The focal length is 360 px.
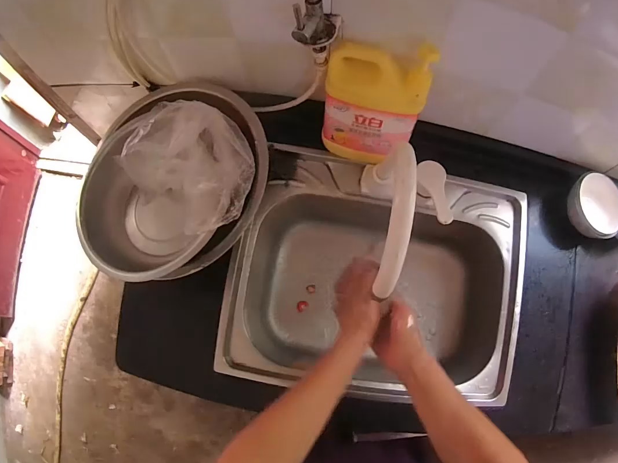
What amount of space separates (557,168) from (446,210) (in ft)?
0.914

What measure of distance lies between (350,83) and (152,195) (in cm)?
35.5

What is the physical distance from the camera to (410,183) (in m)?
0.318

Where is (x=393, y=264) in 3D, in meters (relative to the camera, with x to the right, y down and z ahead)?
(0.080, 0.032, 0.330)

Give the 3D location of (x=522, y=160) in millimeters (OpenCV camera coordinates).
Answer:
(378, -129, 547)

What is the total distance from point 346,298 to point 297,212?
0.971 feet

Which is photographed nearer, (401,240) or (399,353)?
(401,240)

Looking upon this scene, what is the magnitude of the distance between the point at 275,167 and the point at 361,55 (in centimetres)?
25.9

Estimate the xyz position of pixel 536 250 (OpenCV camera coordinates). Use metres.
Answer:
(0.430, 0.039, 0.577)

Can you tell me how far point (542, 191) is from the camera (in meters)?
0.563

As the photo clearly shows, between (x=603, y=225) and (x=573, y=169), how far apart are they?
12.6 cm

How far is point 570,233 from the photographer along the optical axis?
57.1cm

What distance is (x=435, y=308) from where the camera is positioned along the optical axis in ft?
2.369

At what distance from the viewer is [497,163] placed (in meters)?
0.560

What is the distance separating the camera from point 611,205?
1.676 feet

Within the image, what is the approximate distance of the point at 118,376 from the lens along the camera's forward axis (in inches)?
46.35

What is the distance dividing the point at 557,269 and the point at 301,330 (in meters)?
0.541

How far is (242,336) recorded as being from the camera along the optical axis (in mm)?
581

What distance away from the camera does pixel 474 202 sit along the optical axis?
0.605 meters
